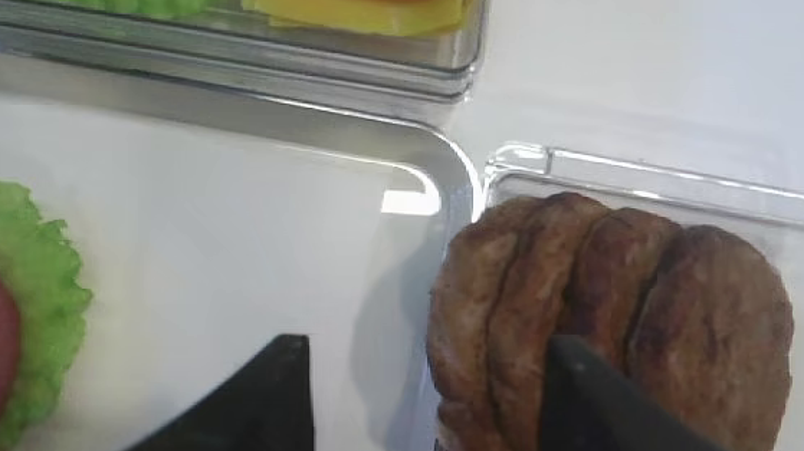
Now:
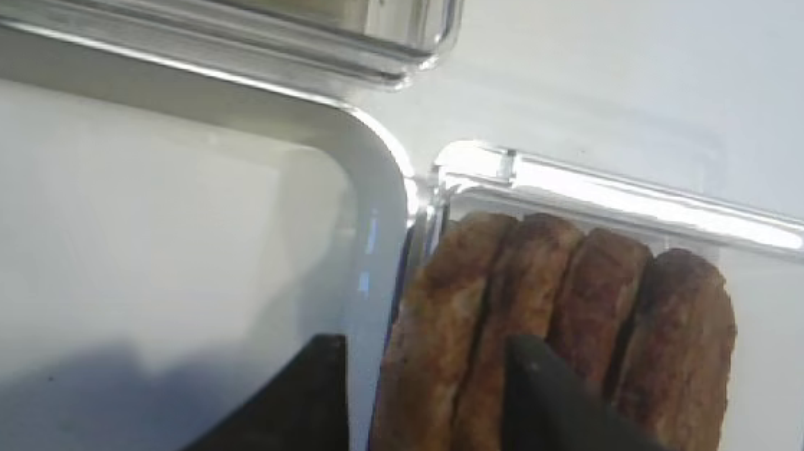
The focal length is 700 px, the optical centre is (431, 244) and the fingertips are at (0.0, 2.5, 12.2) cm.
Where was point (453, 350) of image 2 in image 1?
[482, 279]
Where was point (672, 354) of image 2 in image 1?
[684, 300]
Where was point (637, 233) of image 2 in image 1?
[672, 211]
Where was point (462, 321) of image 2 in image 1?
[492, 261]
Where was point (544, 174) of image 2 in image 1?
[579, 165]
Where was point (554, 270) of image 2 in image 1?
[567, 226]
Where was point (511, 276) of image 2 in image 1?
[533, 231]
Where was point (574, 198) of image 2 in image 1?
[605, 182]
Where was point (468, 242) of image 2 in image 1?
[506, 211]
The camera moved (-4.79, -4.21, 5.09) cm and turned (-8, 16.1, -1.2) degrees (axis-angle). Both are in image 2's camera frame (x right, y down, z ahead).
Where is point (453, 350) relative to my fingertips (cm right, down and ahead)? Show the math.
Match in image 1: (482, 279)
Lens distortion: small
Without the rotation = (482, 279) rotated by (8, -16.1, 1.2) degrees = (283, 179)
Shift in y = 179 - 350 = -171 px
Pixels from centre = 179 - 244 = -65 px
Depth = (focal length * move down - pixels from centre * move ahead) / shift = (700 * (-4.21) - (-65) * 5.09) / (-171) = (-2947 - (-330.85)) / (-171) = -2616.15 / (-171) = 15.3 cm
Right of the camera = (x - centre x) * depth / focal length = (453 - 431) * 15.3 / 700 = 0.5 cm
Down from the camera = (y - centre y) * depth / focal length = (350 - 244) * 15.3 / 700 = 2.3 cm
From the fingertips = (right, down, depth) - fingertips = (0.5, 2.3, 15.3) - (0.0, 2.5, 12.2) = (0.5, -0.2, 3.1) cm
If I closed now, would that point be between the fingertips? no
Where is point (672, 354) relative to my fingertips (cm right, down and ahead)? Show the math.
Match in image 1: (684, 300)
Lens distortion: small
Without the rotation = (684, 300) rotated by (8, -16.1, 1.2) degrees = (477, 204)
Shift in x = 477 - 672 = -195 px
Pixels from centre = 477 - 431 = 46 px
Depth = (focal length * move right - pixels from centre * move ahead) / shift = (700 * (-4.79) - 46 * 5.09) / (-195) = (-3353 - 234.14) / (-195) = -3587.14 / (-195) = 18.4 cm
Right of the camera = (x - centre x) * depth / focal length = (672 - 431) * 18.4 / 700 = 6.3 cm
Down from the camera = (y - centre y) * depth / focal length = (354 - 244) * 18.4 / 700 = 2.9 cm
From the fingertips = (right, down, depth) - fingertips = (6.3, 2.9, 18.4) - (0.0, 2.5, 12.2) = (6.3, 0.4, 6.2) cm
If I closed now, would that point be between the fingertips? no
